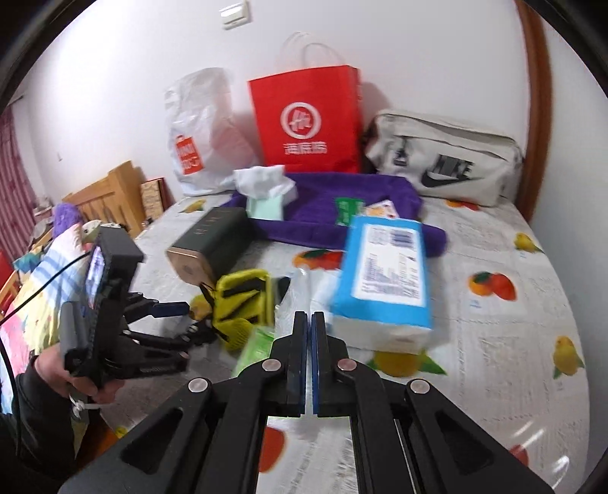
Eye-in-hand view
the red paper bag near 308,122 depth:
17.1 inches.
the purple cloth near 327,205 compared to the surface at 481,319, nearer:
The surface at 481,319.
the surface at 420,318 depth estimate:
6.9 inches.
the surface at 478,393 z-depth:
5.9 inches.
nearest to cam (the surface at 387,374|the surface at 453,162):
The surface at 387,374.
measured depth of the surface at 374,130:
18.2 inches.
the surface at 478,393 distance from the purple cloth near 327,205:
15.2 inches.
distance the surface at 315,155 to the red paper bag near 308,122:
3.1 inches.
